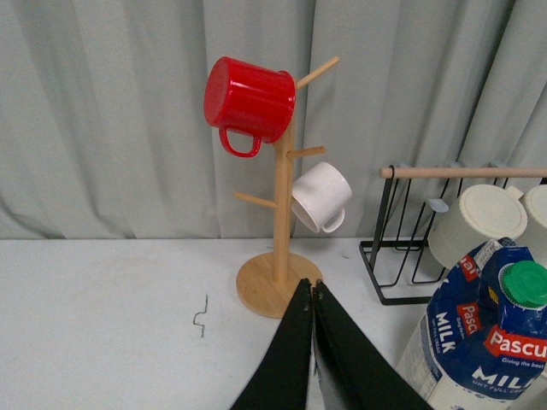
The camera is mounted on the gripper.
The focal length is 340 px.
Find out if point (170, 288) is farther than 920 mm from the camera
Answer yes or no.
no
Point (418, 202): how much farther than point (251, 20)?
Looks like 157 mm.
How much farther than point (173, 349) is point (171, 207) from the camera?
Just about 125 mm.
How much distance separates the camera from point (485, 36)?
Close to 414 mm.
How far into the scene is point (331, 46), counting from the camera?
Roughly 392 mm from the viewpoint.
Say how far point (418, 202) is from point (173, 349).
Best guess: 411 mm.
